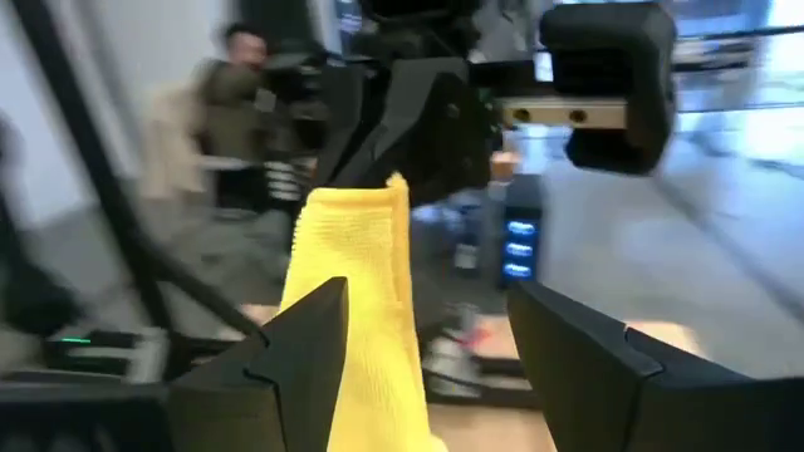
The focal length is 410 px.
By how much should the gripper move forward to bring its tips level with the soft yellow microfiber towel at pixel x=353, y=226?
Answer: about 1.2 in
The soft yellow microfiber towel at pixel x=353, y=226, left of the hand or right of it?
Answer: left
